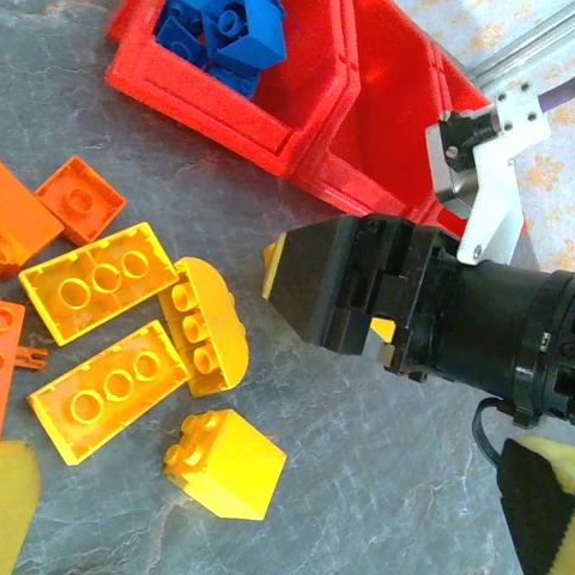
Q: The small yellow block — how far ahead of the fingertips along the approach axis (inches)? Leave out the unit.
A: 3.1
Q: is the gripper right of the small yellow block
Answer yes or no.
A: Yes.
